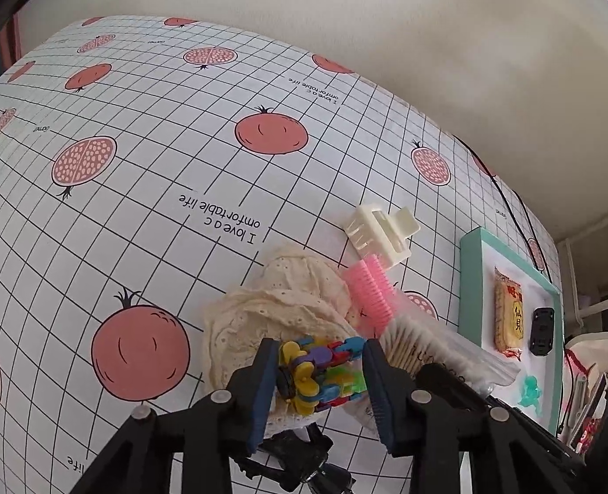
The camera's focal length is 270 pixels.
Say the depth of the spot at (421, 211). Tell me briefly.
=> The z-distance from the camera to the spot at (421, 211) is 26 cm.
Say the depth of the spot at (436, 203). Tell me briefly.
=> The z-distance from the camera to the spot at (436, 203) is 28 cm.
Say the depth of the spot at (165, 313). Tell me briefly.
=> The z-distance from the camera to the spot at (165, 313) is 15 cm.
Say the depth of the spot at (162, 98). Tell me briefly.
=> The z-distance from the camera to the spot at (162, 98) is 23 cm.
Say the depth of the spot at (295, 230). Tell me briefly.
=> The z-distance from the camera to the spot at (295, 230) is 21 cm.
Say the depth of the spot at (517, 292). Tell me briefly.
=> The z-distance from the camera to the spot at (517, 292) is 23 cm.
